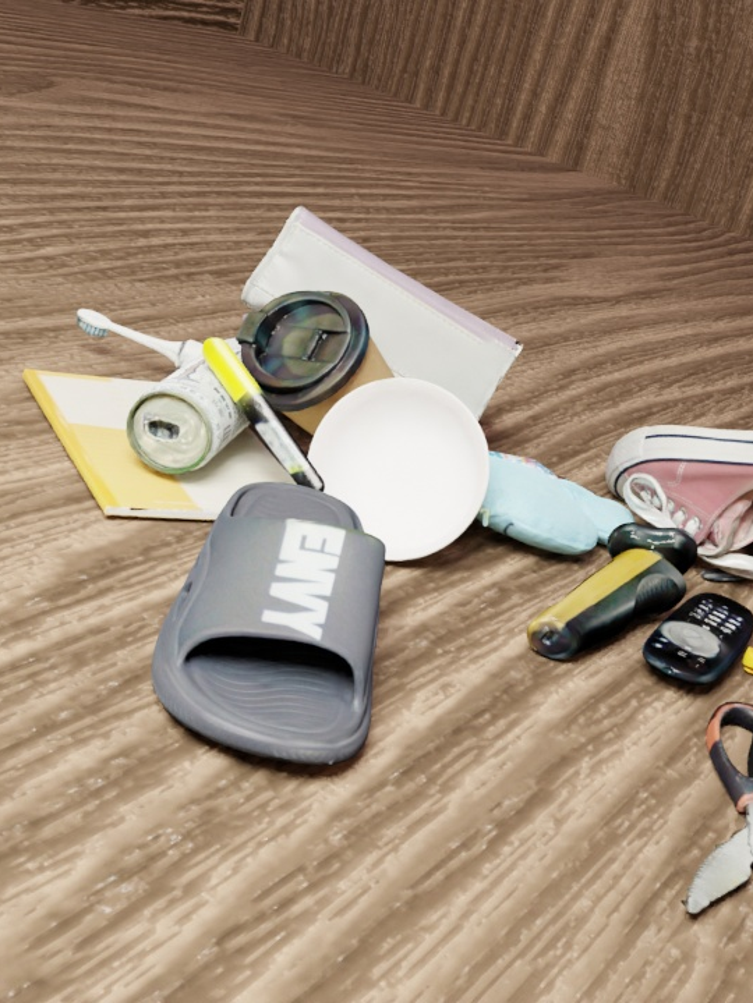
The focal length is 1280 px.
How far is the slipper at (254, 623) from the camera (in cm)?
68.1
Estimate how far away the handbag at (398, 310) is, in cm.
99.9
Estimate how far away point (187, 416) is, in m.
0.830
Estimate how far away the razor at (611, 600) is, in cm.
82.5
